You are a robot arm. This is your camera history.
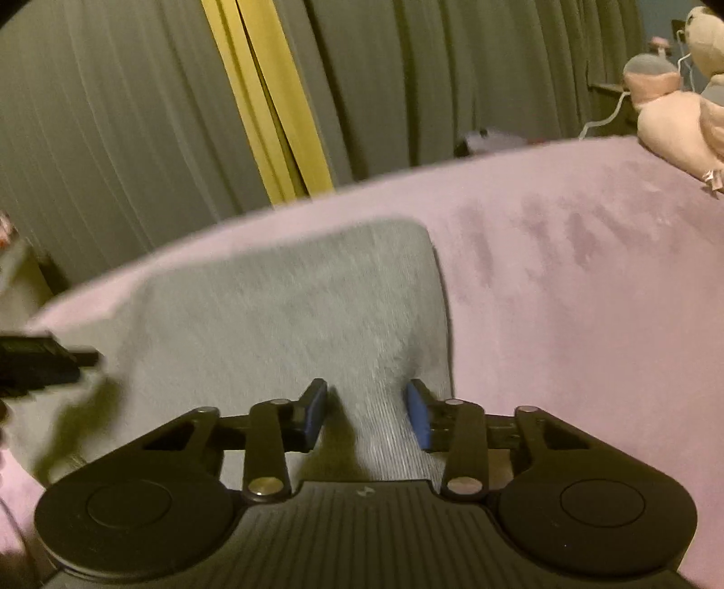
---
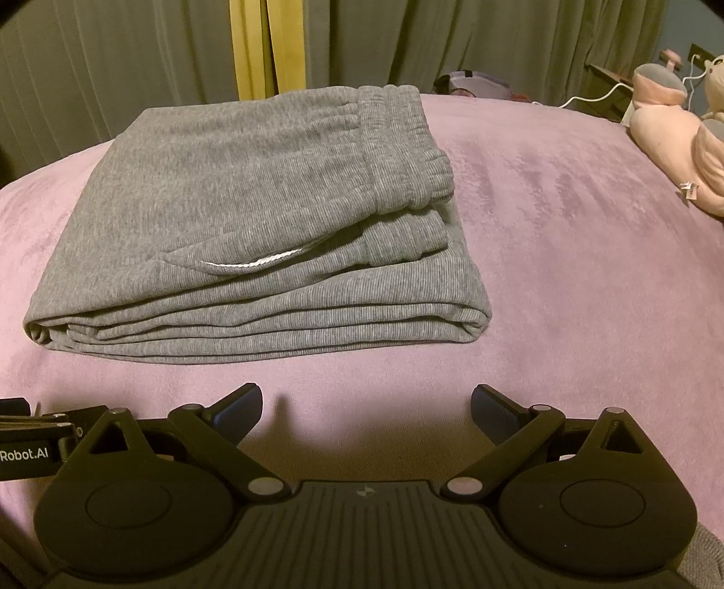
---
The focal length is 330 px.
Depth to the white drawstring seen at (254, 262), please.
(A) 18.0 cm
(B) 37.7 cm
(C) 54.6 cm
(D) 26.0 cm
A
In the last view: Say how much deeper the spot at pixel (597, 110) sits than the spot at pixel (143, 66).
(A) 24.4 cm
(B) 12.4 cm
B
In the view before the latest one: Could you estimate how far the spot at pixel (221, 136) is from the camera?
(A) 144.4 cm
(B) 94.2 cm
B
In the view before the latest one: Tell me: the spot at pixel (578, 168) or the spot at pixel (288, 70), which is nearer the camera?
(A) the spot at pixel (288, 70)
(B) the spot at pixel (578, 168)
B
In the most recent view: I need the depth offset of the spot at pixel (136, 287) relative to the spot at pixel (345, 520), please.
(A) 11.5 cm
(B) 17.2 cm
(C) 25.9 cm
A
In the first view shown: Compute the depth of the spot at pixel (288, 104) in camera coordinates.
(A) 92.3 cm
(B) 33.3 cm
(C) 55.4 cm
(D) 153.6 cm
A
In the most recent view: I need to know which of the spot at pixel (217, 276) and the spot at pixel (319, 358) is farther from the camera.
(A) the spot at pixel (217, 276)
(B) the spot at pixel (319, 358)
B
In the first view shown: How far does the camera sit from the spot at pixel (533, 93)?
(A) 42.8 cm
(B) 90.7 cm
B
